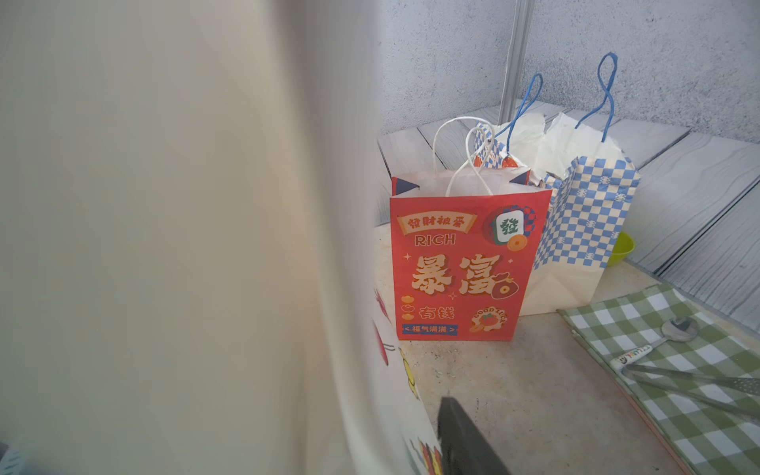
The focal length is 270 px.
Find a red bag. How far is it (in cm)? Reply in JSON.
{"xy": [463, 241], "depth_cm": 37.5}
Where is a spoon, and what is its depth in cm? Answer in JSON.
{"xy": [679, 329], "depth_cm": 42.5}
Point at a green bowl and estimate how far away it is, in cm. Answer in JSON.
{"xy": [624, 248], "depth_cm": 54.7}
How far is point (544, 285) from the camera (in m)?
0.471
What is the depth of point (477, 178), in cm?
36.9
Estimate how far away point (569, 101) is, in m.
0.651
